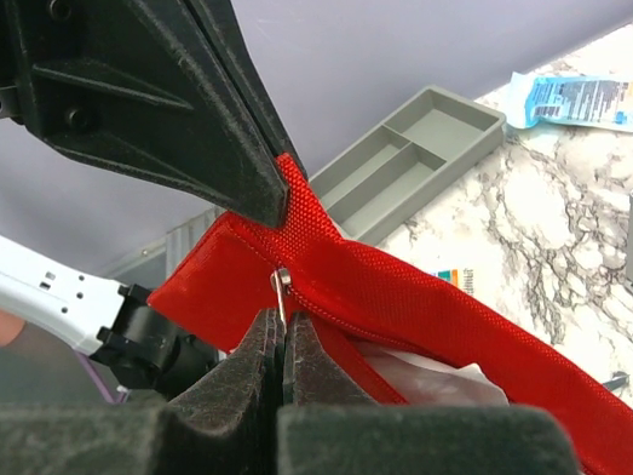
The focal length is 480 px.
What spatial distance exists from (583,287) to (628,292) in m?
0.034

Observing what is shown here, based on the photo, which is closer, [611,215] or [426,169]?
[611,215]

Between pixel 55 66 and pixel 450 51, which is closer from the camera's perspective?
pixel 55 66

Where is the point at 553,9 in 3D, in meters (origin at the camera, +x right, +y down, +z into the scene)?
(0.312, -0.300, 0.639)

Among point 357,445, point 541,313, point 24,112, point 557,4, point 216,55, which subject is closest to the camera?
point 357,445

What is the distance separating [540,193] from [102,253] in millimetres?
651

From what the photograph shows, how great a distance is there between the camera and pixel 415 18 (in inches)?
24.00

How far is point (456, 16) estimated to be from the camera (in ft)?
2.030

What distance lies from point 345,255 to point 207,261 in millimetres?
48

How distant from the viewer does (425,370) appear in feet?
0.525

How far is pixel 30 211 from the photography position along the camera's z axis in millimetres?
690

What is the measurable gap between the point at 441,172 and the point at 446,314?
0.419 m

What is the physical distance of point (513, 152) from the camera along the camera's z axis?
1.836 ft

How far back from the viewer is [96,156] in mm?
138

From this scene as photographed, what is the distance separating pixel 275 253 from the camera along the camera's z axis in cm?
14.1

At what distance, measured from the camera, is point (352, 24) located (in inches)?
23.55

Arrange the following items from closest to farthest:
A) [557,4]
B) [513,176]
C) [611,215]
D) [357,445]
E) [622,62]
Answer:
[357,445] → [611,215] → [513,176] → [622,62] → [557,4]

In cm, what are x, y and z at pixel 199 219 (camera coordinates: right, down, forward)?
(-18.7, -2.7, 75.4)

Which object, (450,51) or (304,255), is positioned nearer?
(304,255)

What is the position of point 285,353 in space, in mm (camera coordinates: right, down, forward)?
(-7, 26, 105)

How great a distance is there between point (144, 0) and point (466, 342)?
0.136 metres

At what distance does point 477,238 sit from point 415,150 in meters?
0.154

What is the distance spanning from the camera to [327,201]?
641 millimetres
